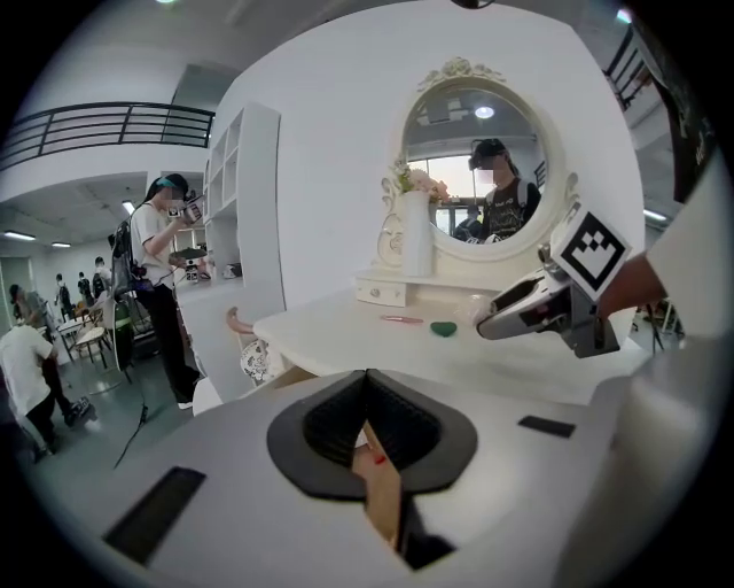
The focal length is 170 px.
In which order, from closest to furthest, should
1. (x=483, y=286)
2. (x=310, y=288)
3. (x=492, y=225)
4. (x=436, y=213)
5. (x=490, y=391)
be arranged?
(x=490, y=391) < (x=483, y=286) < (x=492, y=225) < (x=436, y=213) < (x=310, y=288)

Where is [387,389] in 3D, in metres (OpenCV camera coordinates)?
(0.012, 0.053, 0.084)

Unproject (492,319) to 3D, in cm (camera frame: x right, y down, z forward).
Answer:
(14.9, 3.6, 17.4)

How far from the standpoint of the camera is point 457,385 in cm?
20.3

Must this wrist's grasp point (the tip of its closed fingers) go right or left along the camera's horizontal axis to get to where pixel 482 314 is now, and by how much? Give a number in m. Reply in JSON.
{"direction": "right", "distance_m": 0.143}

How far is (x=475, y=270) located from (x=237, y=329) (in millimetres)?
873

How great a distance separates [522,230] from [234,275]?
5.506ft

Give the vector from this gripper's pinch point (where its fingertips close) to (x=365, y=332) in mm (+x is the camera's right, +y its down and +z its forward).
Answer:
(-8, 39, 254)

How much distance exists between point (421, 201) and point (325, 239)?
489 millimetres

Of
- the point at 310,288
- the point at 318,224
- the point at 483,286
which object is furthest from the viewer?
the point at 310,288

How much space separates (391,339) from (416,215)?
1.104 feet

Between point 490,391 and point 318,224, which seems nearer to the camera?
point 490,391

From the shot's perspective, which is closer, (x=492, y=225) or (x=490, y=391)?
(x=490, y=391)

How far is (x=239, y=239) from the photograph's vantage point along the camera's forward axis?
2.607 ft

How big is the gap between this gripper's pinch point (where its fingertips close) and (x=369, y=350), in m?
0.196

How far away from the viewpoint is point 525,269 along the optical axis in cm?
38.8

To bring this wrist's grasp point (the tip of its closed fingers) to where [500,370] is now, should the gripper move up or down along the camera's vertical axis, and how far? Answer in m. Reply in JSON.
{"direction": "down", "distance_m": 0.073}

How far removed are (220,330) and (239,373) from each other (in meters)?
0.296

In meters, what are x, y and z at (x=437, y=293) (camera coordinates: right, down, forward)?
(0.233, 0.013, 0.533)

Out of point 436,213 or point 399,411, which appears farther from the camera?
point 436,213

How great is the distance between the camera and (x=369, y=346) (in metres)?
0.313

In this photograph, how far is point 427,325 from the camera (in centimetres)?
37.9

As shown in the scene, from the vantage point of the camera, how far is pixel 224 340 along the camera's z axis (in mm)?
759

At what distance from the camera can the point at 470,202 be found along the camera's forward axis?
464mm

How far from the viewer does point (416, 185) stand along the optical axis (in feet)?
1.358

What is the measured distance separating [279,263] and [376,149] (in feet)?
2.774

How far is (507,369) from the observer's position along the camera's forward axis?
0.695ft
